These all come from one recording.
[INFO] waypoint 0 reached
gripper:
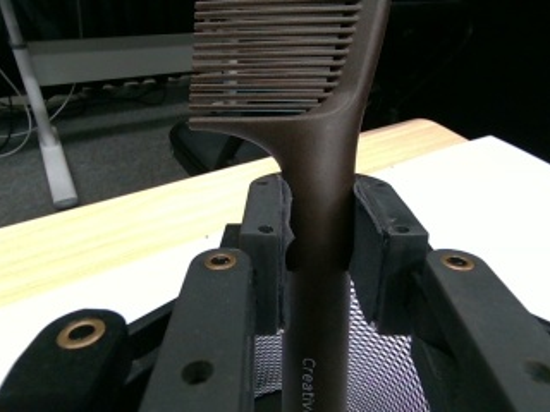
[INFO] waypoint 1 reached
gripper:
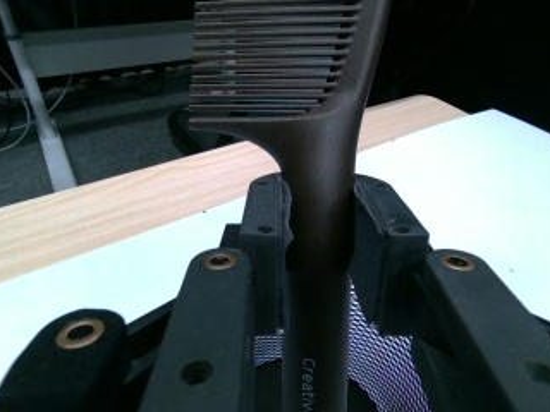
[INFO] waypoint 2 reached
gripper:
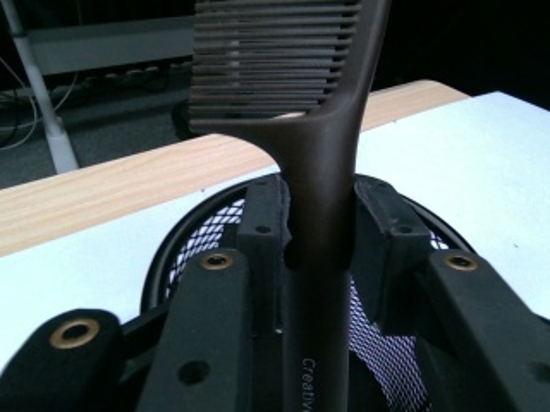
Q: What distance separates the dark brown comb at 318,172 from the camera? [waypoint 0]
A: About 0.10 m.
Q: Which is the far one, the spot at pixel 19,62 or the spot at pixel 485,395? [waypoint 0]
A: The spot at pixel 19,62.
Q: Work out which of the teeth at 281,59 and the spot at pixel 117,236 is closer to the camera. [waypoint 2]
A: The teeth at 281,59.
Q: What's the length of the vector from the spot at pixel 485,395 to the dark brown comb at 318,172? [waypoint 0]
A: About 0.06 m.
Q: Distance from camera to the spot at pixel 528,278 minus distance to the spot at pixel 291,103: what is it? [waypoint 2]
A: About 0.12 m.
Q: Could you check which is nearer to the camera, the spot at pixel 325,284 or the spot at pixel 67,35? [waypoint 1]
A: The spot at pixel 325,284.
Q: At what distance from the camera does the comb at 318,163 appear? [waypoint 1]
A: About 0.10 m.
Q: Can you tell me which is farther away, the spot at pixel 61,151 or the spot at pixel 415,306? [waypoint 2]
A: The spot at pixel 61,151.
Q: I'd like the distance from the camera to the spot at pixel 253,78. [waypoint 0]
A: About 0.10 m.
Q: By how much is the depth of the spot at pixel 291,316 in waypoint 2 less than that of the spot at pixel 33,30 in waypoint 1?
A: 1.14 m.
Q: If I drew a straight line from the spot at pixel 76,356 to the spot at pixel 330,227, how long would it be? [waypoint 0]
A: About 0.06 m.
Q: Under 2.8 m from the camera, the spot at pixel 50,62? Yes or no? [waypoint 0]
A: Yes.
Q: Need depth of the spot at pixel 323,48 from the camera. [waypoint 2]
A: About 0.09 m.
